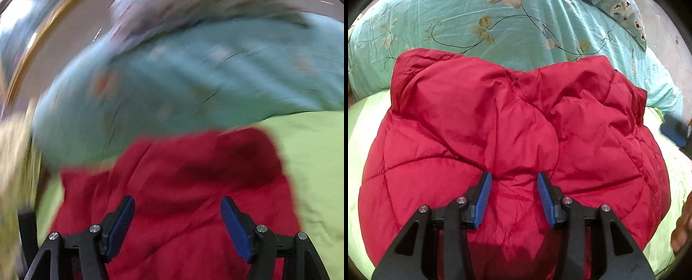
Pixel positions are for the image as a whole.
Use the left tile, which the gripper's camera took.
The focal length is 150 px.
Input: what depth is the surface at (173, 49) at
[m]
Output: 0.313 m
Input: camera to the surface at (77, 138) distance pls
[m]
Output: 0.442 m
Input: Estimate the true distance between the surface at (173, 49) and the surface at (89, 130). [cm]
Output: 32.2 cm
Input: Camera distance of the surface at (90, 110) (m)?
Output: 0.385 m
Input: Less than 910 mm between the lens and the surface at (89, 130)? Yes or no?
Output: Yes
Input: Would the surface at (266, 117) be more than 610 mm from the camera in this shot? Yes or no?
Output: No
